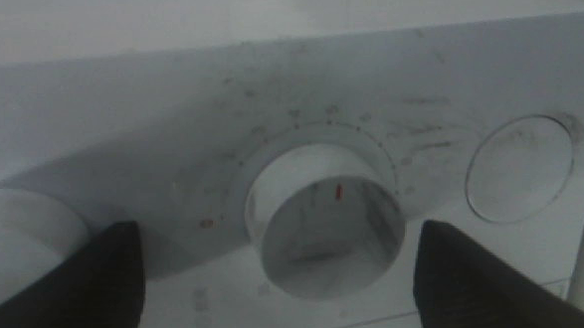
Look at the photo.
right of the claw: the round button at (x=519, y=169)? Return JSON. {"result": true}
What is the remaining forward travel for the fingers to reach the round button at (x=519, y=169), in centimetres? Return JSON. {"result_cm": 2.8}
